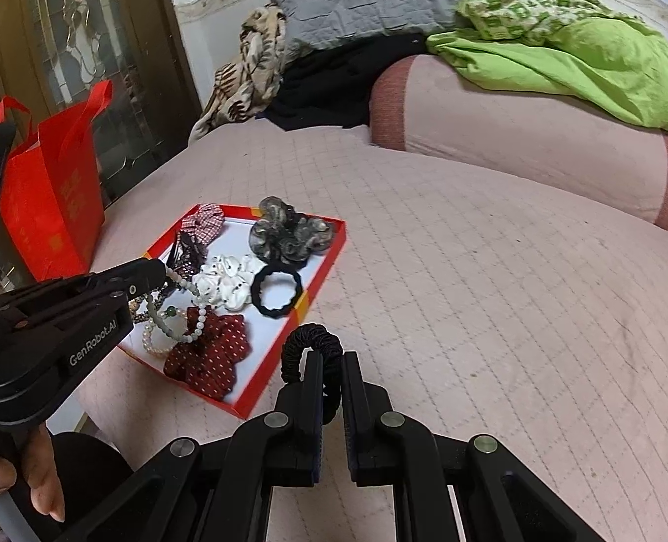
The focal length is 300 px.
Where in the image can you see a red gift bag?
[55, 202]

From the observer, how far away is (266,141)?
0.68 meters

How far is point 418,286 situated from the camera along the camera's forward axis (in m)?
0.33

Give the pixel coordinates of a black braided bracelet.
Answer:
(307,343)

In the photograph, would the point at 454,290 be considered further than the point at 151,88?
No

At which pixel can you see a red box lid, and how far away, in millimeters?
(326,256), 336 millimeters

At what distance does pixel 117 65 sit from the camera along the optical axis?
0.71 m

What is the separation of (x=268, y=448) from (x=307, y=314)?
255mm

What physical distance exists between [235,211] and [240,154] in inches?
11.69

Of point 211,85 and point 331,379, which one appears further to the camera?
point 211,85

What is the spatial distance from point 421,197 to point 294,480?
453 millimetres

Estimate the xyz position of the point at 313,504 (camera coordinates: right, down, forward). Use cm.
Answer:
(-1.5, 17.8, 18.0)

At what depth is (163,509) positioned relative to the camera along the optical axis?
39mm

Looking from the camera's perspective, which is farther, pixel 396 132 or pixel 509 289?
pixel 396 132

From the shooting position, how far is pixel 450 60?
0.50 metres

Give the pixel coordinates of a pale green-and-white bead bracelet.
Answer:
(179, 320)

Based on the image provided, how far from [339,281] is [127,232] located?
45.4cm

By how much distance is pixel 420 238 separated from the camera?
0.39 m

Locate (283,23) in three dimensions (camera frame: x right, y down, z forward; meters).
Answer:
(-0.137, -0.709, 0.641)

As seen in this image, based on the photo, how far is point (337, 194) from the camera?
48.6 cm

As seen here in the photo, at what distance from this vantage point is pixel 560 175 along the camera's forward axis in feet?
1.51
